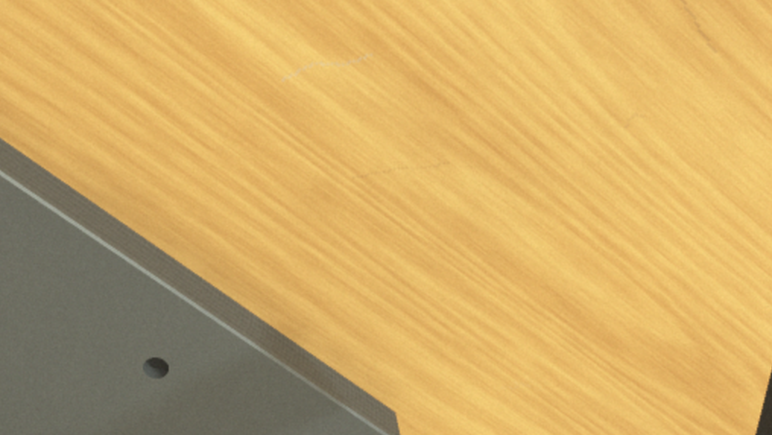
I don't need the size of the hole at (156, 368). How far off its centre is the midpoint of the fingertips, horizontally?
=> About 4.6 centimeters.
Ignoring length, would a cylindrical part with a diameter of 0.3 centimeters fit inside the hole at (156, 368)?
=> Yes.
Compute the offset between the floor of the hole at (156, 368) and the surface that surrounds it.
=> About 0.3 centimeters.
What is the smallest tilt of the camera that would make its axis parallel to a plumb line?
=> About 27°.
